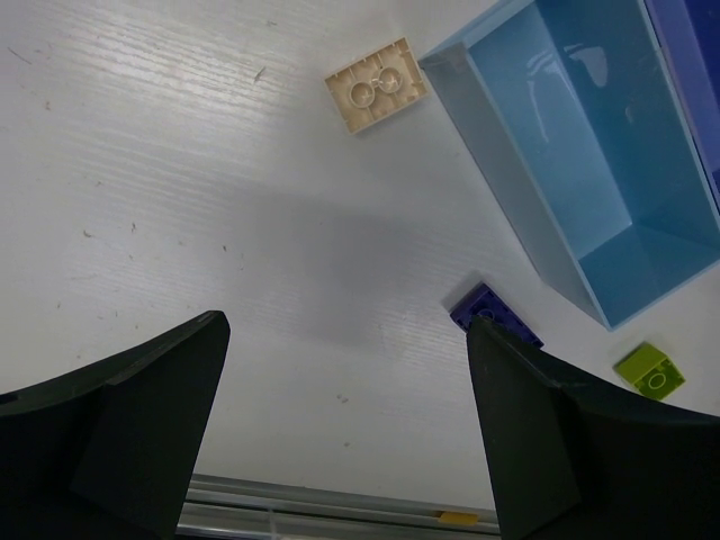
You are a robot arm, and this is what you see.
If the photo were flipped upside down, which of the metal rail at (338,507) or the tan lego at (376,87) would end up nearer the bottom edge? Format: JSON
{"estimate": "the tan lego"}

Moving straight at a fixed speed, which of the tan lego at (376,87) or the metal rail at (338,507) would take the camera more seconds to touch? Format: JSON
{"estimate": "the metal rail"}

